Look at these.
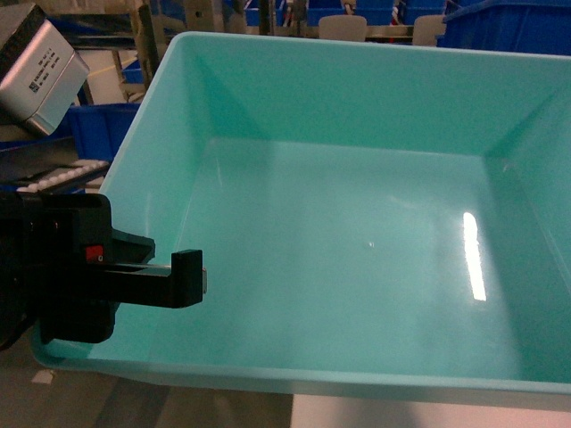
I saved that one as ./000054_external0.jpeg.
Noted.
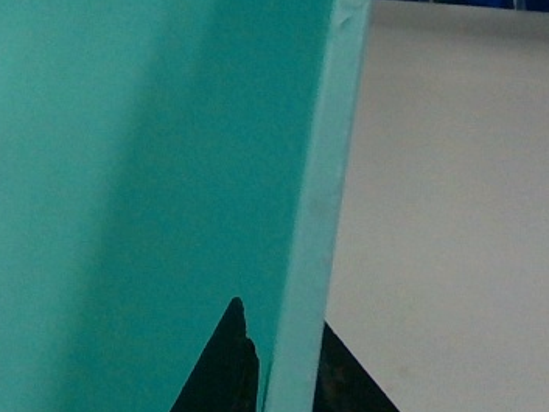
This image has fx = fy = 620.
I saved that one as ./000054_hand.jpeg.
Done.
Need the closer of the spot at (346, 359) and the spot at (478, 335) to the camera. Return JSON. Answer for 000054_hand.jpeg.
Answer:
{"value": "spot at (346, 359)"}
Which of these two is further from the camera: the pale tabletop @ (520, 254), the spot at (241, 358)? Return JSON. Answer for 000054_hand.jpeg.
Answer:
{"value": "pale tabletop @ (520, 254)"}
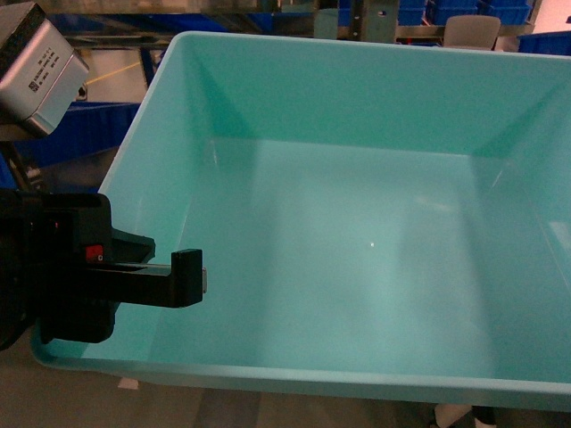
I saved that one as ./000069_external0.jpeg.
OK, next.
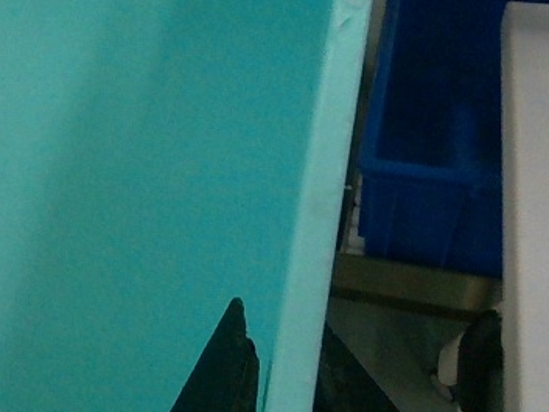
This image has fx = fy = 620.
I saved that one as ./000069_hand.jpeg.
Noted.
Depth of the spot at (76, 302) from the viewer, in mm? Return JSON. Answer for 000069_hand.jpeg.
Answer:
{"value_mm": 159}
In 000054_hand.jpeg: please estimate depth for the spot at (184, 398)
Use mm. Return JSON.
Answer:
{"value_mm": 75}
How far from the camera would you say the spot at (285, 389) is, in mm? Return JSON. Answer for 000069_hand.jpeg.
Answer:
{"value_mm": 77}
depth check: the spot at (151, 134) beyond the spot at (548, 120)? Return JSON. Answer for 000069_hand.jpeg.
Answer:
{"value": false}
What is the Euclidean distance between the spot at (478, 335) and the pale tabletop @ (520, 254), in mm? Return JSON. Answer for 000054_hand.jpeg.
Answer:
{"value_mm": 54}
